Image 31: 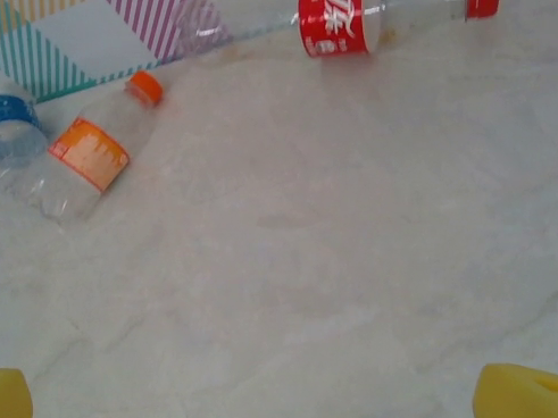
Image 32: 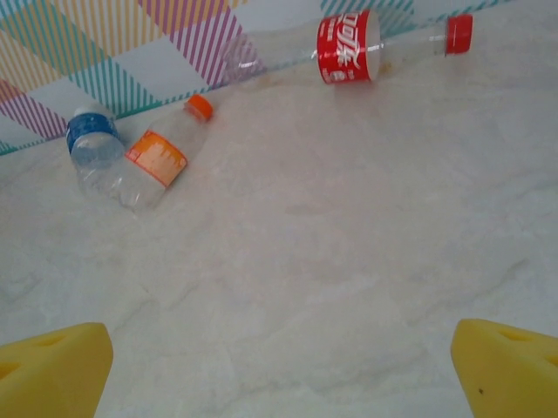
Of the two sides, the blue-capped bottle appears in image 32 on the left.
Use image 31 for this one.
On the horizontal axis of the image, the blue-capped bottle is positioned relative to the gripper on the left.
